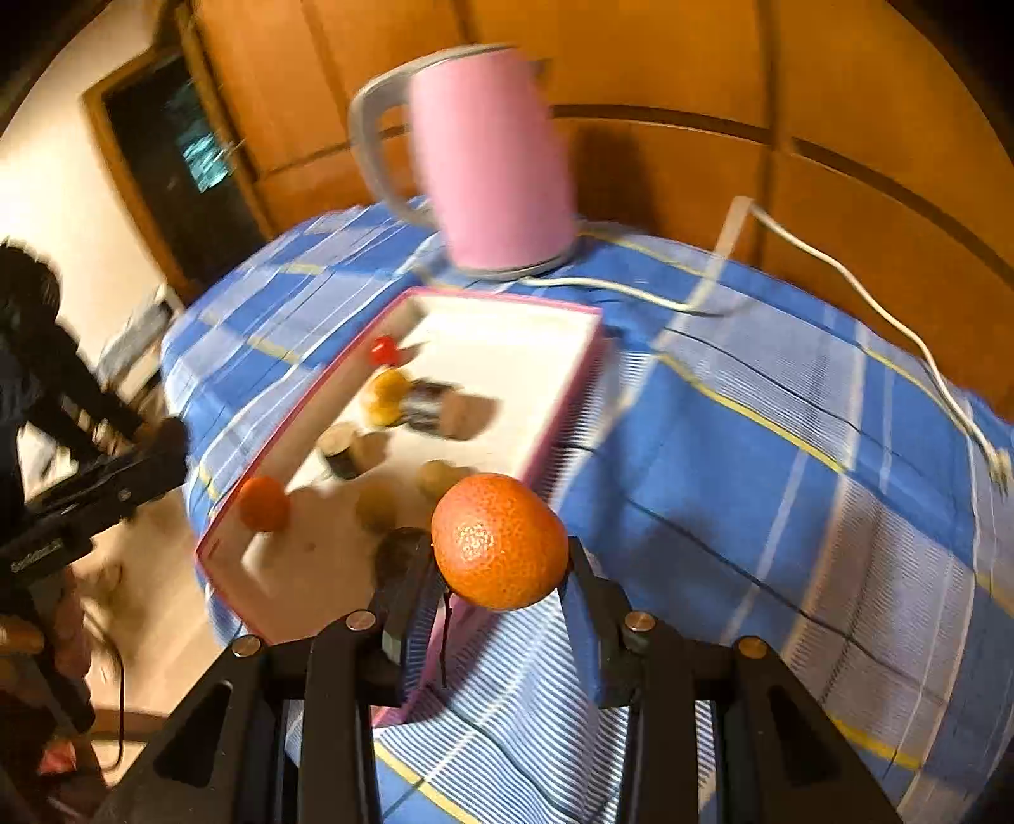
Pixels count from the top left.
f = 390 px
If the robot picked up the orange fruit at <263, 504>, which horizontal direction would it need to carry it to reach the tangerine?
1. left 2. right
2. right
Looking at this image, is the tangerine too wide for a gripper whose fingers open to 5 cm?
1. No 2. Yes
1. No
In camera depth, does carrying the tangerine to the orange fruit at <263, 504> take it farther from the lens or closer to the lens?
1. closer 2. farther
2. farther
